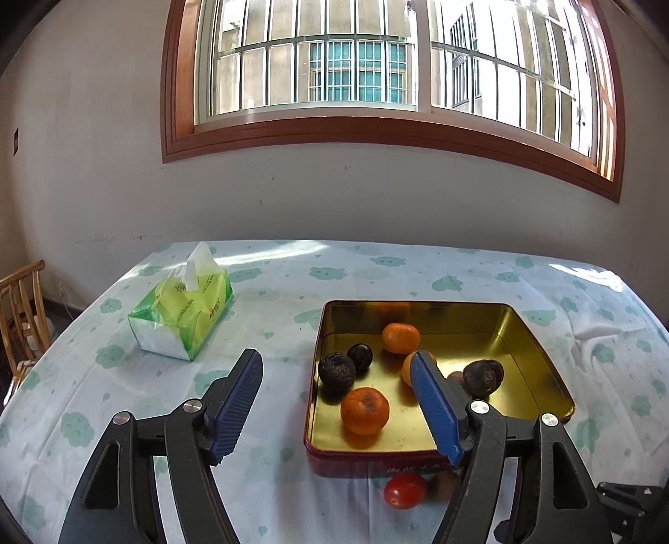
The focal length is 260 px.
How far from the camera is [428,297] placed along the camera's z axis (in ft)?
1.273

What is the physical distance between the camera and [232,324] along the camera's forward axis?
32.6 centimetres

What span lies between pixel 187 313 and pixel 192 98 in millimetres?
761

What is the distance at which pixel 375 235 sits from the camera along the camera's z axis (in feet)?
2.239

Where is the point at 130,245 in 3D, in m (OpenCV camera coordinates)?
(-0.793, -0.112, 0.793)

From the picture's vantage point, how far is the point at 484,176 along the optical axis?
571mm

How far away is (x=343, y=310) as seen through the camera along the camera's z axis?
0.958 ft

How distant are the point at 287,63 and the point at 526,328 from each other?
3.165 feet

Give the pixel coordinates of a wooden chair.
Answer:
[19,306]

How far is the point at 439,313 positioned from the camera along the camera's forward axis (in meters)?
0.291

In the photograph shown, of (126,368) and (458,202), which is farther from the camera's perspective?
(458,202)

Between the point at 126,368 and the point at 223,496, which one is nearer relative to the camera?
the point at 223,496

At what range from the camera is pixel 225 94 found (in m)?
0.712

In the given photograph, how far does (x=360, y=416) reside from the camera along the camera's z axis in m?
0.182

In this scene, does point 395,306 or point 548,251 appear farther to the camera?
point 548,251

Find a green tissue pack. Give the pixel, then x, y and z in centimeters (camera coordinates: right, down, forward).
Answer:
(182,313), at (-17.3, 4.5, 26.1)

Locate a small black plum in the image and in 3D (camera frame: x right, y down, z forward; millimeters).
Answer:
(360, 355), at (27, 85, 257)

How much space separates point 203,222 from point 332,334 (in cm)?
61.7

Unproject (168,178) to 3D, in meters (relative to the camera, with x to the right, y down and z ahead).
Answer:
(-0.514, -0.298, 0.664)

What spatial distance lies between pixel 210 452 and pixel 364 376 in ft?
0.705

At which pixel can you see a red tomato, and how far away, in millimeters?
(404, 490), 126 millimeters
